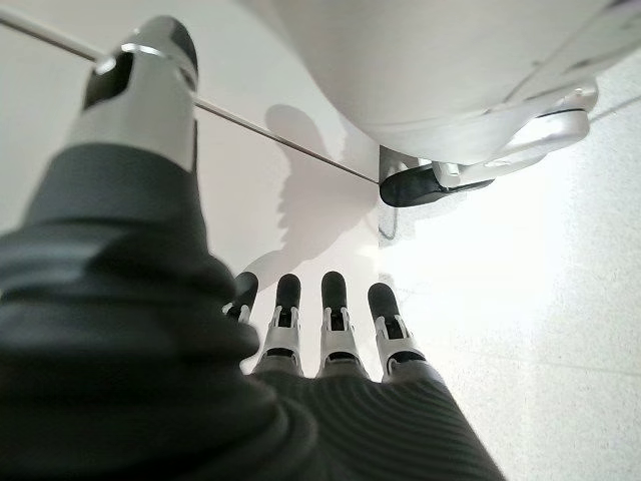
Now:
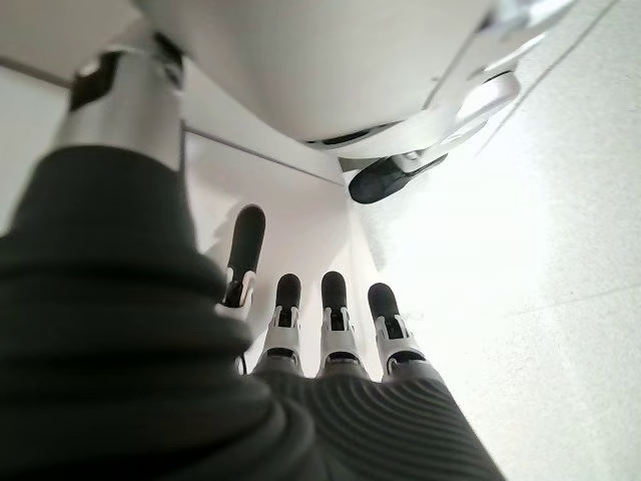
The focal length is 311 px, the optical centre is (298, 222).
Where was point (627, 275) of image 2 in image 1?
[621, 360]
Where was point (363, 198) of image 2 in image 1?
[391, 200]
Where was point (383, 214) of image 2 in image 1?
[404, 224]
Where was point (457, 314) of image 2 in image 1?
[440, 336]
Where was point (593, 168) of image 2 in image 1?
[634, 247]
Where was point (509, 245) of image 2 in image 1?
[517, 291]
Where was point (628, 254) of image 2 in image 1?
[632, 341]
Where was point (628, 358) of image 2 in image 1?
[588, 434]
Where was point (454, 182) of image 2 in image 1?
[487, 213]
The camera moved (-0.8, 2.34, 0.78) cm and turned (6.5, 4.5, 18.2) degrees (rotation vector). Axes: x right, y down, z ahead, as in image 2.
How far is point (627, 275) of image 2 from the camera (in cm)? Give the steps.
Same point in image 1: (621, 360)
Lens distortion: too large to triangulate
Depth ≈ 46.7 cm
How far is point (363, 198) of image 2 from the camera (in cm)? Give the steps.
Same point in image 1: (391, 200)
Lens distortion: small
Without the rotation = (391, 200) rotated by (-6.5, -4.5, -18.2) degrees = (359, 211)
Parallax in y = 211 − 198 = 13 px
Pixels from centre = 211 − 222 = -11 px
Depth = (focal length × move down − pixels from centre × move ahead) / parallax = (311 × 2.34 − (-11) × 0.78) / 13 = (727.74 − (-8.58)) / 13 = 736.32 / 13 = 56.6 cm
